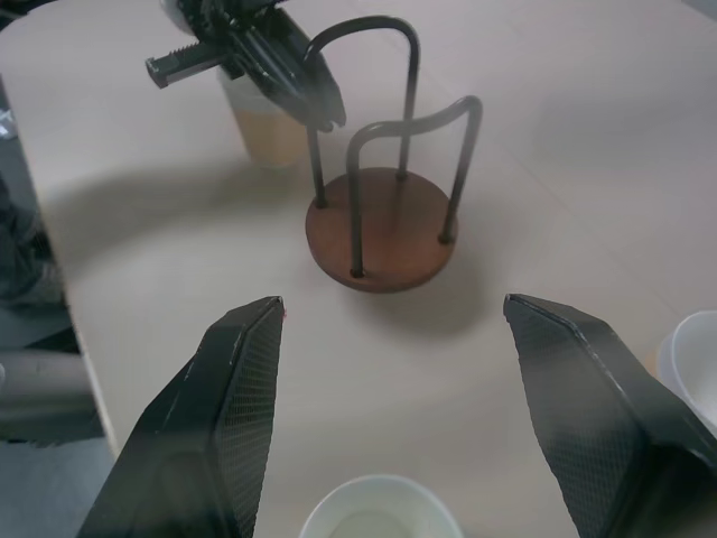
1. How far is the spot at <396, 365> located from the spot at <587, 463>?
(A) 20 inches (B) 9 inches
B
2. What is the depth value of the spot at <602, 354>?
(A) 10 inches (B) 5 inches (C) 1 inch (D) 3 inches
D
3. Give me the depth of the spot at <396, 365>.
(A) 12 inches (B) 6 inches (C) 24 inches (D) 3 inches
A
4. Say which is nearer to the lens: the spot at <259, 341> or the spot at <651, 288>.
(A) the spot at <259, 341> (B) the spot at <651, 288>
A
5. Measure how far the spot at <213, 341> and the spot at <651, 288> are from each other.
(A) 27 inches (B) 15 inches (C) 9 inches
B
6. Estimate how far from the lens the spot at <438, 262> is.
(A) 7 inches (B) 2 inches (C) 4 inches (D) 12 inches
D
